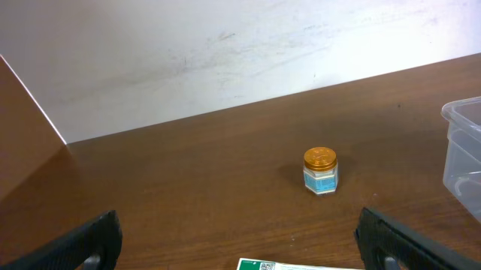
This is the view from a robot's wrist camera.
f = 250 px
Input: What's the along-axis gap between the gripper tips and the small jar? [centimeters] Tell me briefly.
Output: I'd say 18 cm.
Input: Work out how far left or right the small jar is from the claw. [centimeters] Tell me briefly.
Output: 10 cm to the right, approximately.
